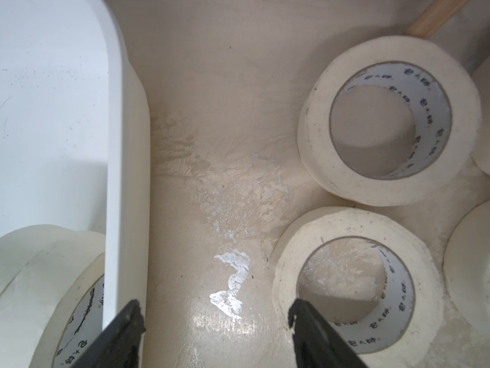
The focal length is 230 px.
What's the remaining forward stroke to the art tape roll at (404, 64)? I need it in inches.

4.9 inches

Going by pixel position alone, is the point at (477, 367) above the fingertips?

No

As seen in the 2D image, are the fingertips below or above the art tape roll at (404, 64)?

Below

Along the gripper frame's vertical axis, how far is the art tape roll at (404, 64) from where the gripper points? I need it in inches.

3.4 inches up

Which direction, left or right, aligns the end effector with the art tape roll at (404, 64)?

Right

